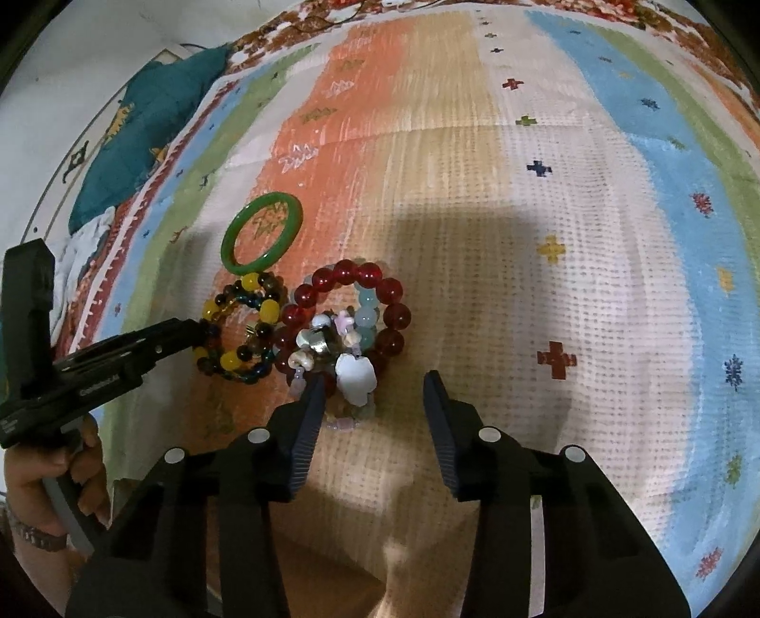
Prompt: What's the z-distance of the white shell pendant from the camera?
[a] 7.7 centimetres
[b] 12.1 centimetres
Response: b

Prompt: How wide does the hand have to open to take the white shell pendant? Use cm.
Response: 1.7 centimetres

